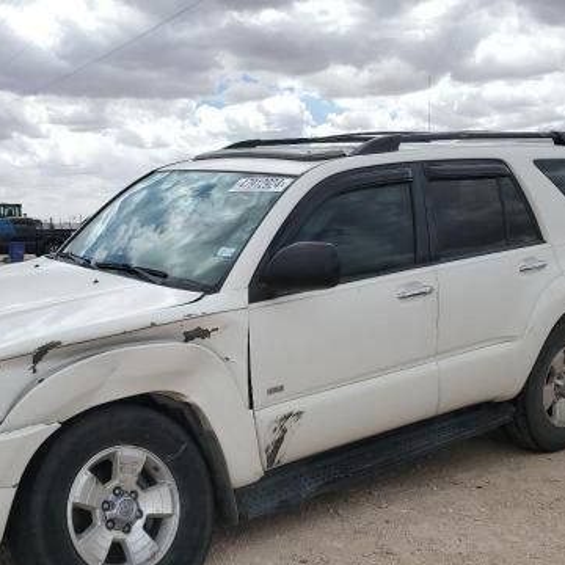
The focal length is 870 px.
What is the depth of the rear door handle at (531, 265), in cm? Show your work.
Edge pixels: (519, 267), (548, 263)
Real span ≈ 16.4 cm
Span in the image = √((548 − 519)² + (267 − 263)²) = 29 px
Depth = focal length × real span ÷ span in the image = 870 × 16.4 ÷ 29 = 492.0 cm
